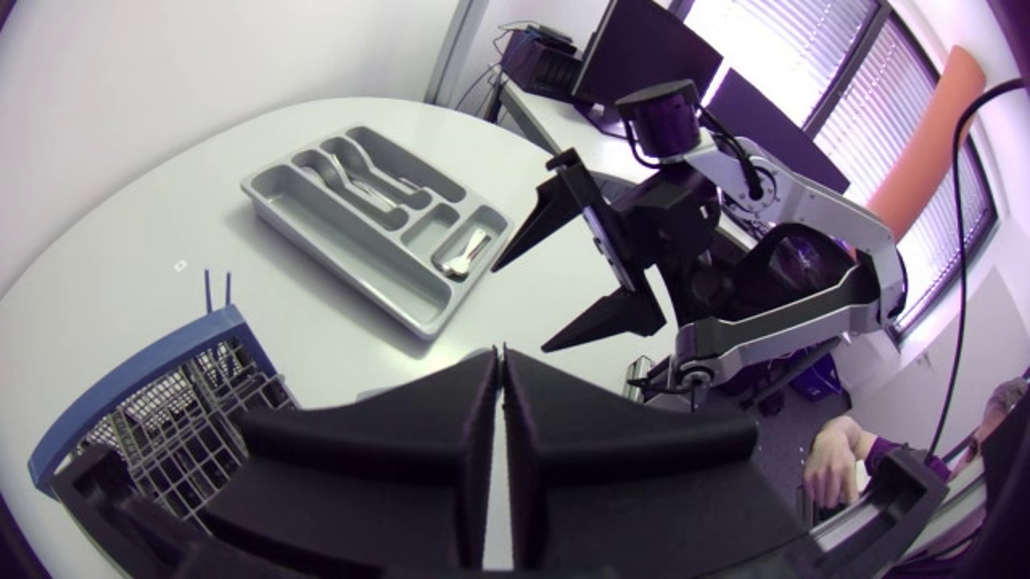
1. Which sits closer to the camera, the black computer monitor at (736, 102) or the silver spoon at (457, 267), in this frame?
silver spoon
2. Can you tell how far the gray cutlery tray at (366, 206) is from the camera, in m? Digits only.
0.542
